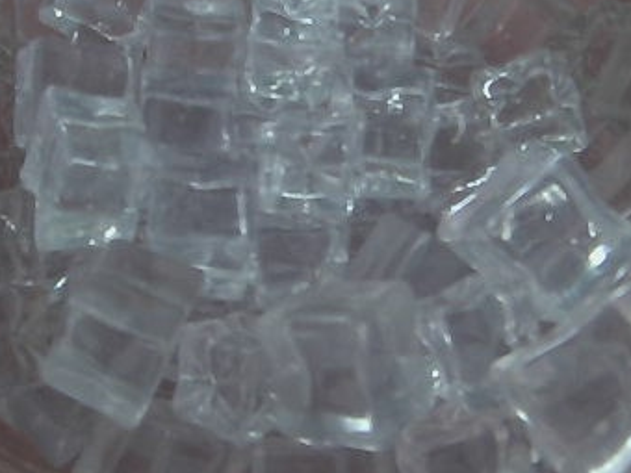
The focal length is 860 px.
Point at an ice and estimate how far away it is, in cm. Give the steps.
Pixel: (533, 229)
Edge pixels: (494, 283), (592, 189)
Span in the image = √((592 − 494)² + (283 − 189)²) = 136 px
Real span ≈ 2.5 cm
Depth = focal length × real span / span in the image = 860 × 2.5 / 136 = 15.8 cm
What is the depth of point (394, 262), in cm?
16.6
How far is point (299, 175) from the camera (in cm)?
17.7
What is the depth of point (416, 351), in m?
0.153
